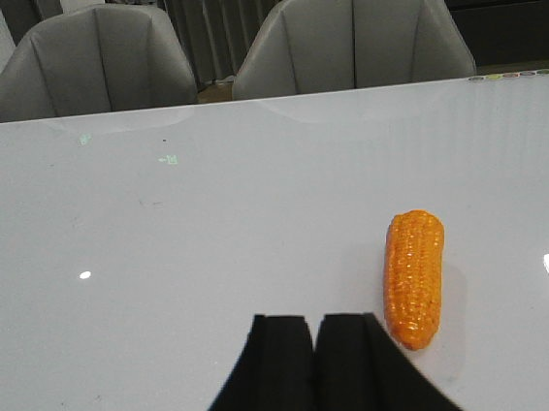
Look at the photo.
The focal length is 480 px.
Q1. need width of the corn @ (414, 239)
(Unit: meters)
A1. 0.039

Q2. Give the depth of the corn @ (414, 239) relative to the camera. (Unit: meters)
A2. 0.367

